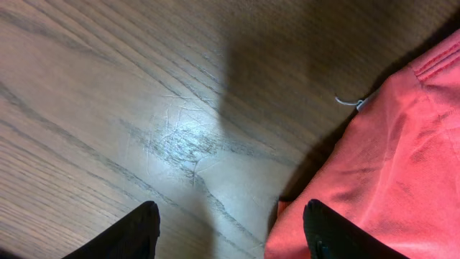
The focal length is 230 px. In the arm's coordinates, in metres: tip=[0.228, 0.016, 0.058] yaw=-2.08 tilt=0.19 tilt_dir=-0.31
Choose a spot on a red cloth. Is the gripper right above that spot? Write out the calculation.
Red cloth: pixel (385, 180)
Where the gripper would land: (234, 151)
Gap right in the picture ~ 0.105 m
Gap up in the picture ~ -0.018 m
Picture right, in the arm's axes = (cos(yaw), sin(yaw)) = (cos(-2.08), sin(-2.08)) = (-0.487, -0.873)
Picture up, in the arm's axes = (-sin(yaw), cos(yaw)) = (0.873, -0.487)
Move = gap right * picture right + gap up * picture up = 0.105 * (-0.487, -0.873) + (-0.018) * (0.873, -0.487) = (-0.067, -0.083) m
Goal = tip + move = (0.228, 0.016) + (-0.067, -0.083) = (0.161, -0.067) m
Length of the move = sqrt((-0.067)**2 + (-0.083)**2) = 0.107 m
Lined up (within 0.02 m)? 0.107 >= 0.02, so no
